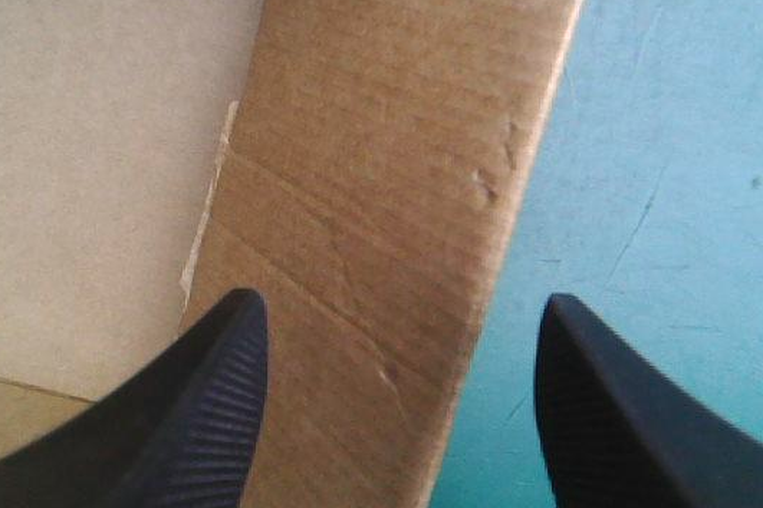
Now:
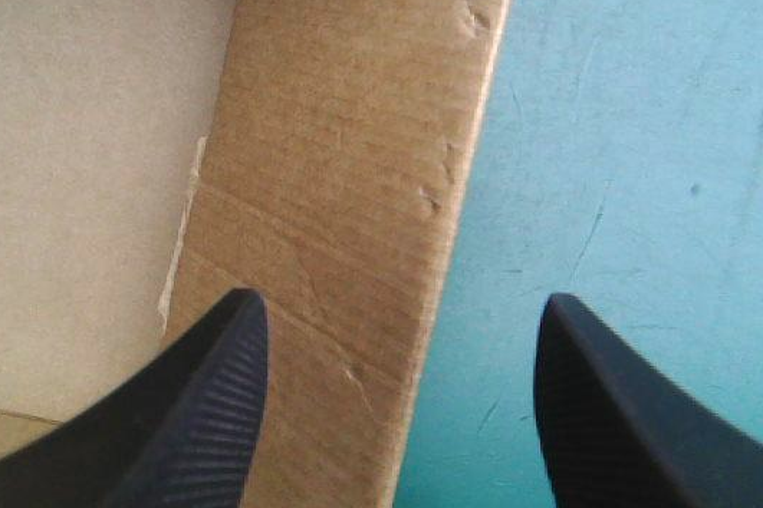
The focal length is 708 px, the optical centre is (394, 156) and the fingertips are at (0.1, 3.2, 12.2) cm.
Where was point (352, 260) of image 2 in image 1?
[391, 248]
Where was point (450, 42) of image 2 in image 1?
[521, 2]
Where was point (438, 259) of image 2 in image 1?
[492, 255]
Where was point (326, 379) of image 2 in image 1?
[357, 378]
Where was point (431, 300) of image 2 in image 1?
[481, 301]
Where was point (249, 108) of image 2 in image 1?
[285, 71]
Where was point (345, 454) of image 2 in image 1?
[373, 462]
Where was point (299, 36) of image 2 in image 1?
out of view
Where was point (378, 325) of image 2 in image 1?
[418, 323]
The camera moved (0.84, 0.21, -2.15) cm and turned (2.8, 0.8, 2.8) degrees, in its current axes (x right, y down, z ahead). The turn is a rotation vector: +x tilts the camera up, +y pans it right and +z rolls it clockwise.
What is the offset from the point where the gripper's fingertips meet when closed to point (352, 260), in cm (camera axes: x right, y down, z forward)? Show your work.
In image 1: (391, 248)
Lens distortion: small
Without the rotation = (391, 248) rotated by (-2.8, -0.8, -2.8) degrees = (386, 284)
Disparity in x = 386 - 352 = 34 px
Pixels from centre = 386 - 394 = -8 px
Depth = (focal length · move right - pixels from centre · move ahead) / disparity = (708 · 0.84 - (-8) · (-2.15)) / 34 = (594.72 - 17.2) / 34 = 577.52 / 34 = 17.0 cm
Right of the camera = (x - centre x) · depth / focal length = (352 - 394) · 17.0 / 708 = -1.0 cm
Down from the camera = (y - centre y) · depth / focal length = (260 - 156) · 17.0 / 708 = 2.5 cm
From the fingertips = (right, down, depth) - fingertips = (-1.0, 2.5, 17.0) - (0.1, 3.2, 12.2) = (-1.1, -0.7, 4.8) cm
Between the fingers? no
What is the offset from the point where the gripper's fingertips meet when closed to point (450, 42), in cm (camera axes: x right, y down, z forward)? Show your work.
In image 1: (521, 2)
Lens distortion: small
Without the rotation = (521, 2) rotated by (-2.8, -0.8, -2.8) degrees = (503, 33)
Disparity in x = 503 - 450 = 53 px
Pixels from centre = 503 - 394 = 109 px
Depth = (focal length · move right - pixels from centre · move ahead) / disparity = (708 · 0.84 - 109 · (-2.15)) / 53 = (594.72 - (-234.35)) / 53 = 829.07 / 53 = 15.6 cm
Right of the camera = (x - centre x) · depth / focal length = (450 - 394) · 15.6 / 708 = 1.2 cm
Down from the camera = (y - centre y) · depth / focal length = (42 - 156) · 15.6 / 708 = -2.5 cm
From the fingertips = (right, down, depth) - fingertips = (1.2, -2.5, 15.6) - (0.1, 3.2, 12.2) = (1.1, -5.7, 3.4) cm
Between the fingers? no
